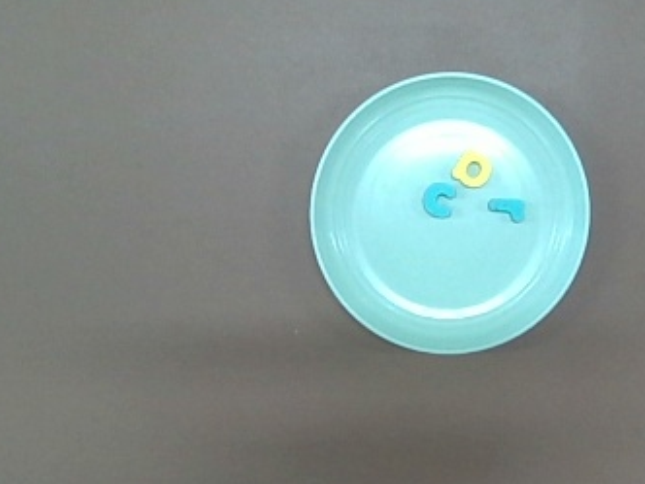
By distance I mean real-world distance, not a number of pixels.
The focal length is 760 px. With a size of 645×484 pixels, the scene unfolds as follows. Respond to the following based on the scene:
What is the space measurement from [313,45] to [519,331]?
0.821ft

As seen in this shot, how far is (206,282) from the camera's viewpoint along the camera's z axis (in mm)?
577

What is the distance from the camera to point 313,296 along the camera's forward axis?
569mm

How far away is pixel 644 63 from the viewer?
1.736 feet

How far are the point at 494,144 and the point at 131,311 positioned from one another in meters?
0.296

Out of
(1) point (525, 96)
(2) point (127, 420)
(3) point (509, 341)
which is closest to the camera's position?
(1) point (525, 96)

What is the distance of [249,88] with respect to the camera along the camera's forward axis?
22.12 inches

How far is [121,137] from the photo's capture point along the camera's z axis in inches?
22.63

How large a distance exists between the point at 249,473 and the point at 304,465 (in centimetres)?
4.3

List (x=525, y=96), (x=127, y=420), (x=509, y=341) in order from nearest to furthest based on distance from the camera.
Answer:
1. (x=525, y=96)
2. (x=509, y=341)
3. (x=127, y=420)

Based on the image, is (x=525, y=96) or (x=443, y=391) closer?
(x=525, y=96)

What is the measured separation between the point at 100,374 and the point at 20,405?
6.9cm

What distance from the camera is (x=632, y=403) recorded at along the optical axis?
1.802 feet

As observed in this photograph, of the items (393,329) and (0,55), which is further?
(0,55)

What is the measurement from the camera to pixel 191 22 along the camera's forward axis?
56.2 centimetres

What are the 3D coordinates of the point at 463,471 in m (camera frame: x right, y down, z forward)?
(0.110, 0.179, 0.568)

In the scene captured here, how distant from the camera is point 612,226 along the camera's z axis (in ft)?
1.774

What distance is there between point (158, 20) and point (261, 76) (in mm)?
80

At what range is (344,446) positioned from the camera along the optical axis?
0.576m

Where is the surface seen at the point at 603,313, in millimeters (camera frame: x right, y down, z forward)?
(212, 53, 547)

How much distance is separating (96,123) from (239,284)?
0.502 feet

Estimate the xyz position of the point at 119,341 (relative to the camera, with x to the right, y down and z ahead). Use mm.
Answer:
(-153, 76, 589)
